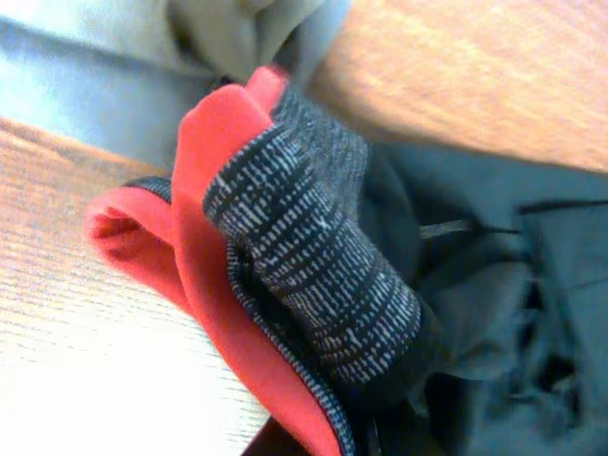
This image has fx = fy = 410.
Can you see whether the point at <580, 190> or the point at <62, 278> is farther from the camera?
A: the point at <580, 190> B: the point at <62, 278>
Answer: A
Give the depth of the point at <117, 141> relative to the camera.
A: 8.5cm B: 12.1cm C: 17.5cm
Answer: C
Report the depth value at the point at <511, 248>.
A: 23.9cm B: 50.8cm
Answer: A
the point at <52, 107> vs the point at <528, 50>, which is further away
A: the point at <528, 50> B: the point at <52, 107>
Answer: A
Depth estimate for the point at <517, 221>, please.
A: 89.0cm B: 24.5cm C: 46.7cm D: 12.8cm
Answer: B
How long would a straight line from the point at <528, 50> to the point at <62, 278> be?
A: 67.6cm B: 30.5cm C: 45.4cm
Answer: B
Estimate the true distance between the point at <580, 190> and the point at <511, 248>.
A: 7.8cm B: 12.3cm
Answer: A
What's the spatial distance between the point at <52, 107> and the point at <517, 221>?
A: 12.1cm B: 5.9cm C: 24.7cm D: 50.5cm
Answer: C
